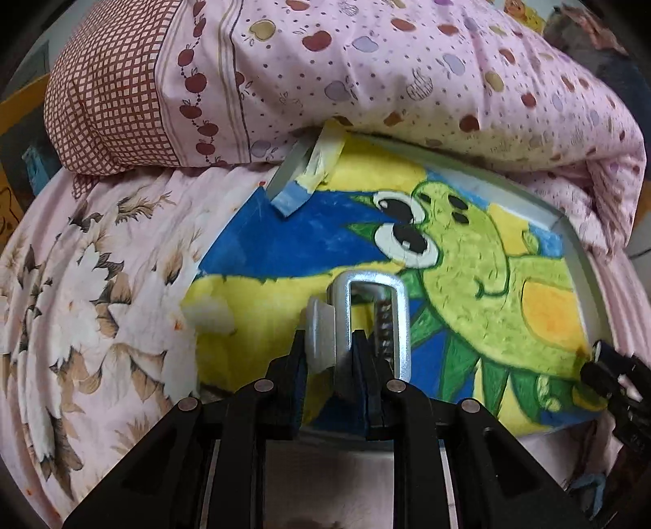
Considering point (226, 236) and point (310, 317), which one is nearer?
point (310, 317)

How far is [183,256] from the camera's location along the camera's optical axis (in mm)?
161

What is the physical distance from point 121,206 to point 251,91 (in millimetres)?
178

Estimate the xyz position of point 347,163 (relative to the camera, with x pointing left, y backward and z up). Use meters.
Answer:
(-0.019, -0.211, 0.101)

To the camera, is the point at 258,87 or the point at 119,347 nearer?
the point at 119,347

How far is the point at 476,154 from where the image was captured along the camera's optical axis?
0.196 m

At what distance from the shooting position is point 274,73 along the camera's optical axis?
0.128m

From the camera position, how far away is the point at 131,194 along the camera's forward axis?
20.1 centimetres

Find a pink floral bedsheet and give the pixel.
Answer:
(81, 285)

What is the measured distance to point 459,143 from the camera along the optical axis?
0.600 feet

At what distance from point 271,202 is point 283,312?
75mm

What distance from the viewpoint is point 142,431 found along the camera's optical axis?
3.60 inches

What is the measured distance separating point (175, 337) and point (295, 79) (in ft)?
0.620

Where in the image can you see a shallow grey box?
(580, 260)

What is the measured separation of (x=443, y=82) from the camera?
0.131m

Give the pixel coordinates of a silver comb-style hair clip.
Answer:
(368, 313)

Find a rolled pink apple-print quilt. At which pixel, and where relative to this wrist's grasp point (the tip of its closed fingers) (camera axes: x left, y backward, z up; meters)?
(366,73), offset (-0.028, -0.001, 0.175)

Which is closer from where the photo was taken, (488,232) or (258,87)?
(258,87)

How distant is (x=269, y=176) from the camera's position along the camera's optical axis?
22.2 cm

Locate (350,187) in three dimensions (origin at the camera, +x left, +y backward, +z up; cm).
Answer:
(-2.1, -21.3, 7.7)

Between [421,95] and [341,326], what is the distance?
0.567ft
